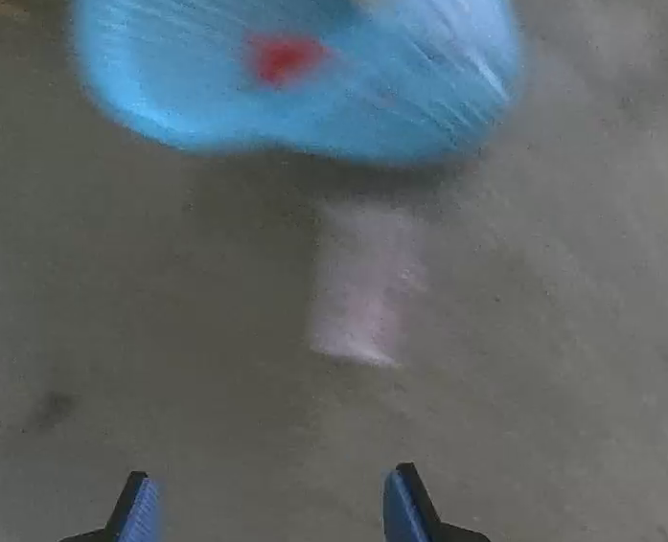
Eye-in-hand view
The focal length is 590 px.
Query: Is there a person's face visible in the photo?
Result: No, there is no face in view.
Query: Is the point at (250,133) more remote from the camera than the point at (466,350)? Yes or no?
Result: no
Query: The spot at (195,25) is it farther from camera than the spot at (363,292)? Yes or no?
Result: no
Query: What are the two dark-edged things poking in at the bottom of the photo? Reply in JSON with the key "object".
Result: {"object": "gripper fingers"}
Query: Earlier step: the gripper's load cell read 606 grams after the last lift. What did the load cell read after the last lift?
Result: 606 grams
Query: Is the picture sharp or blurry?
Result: The picture is blurry, with visible motion blur.
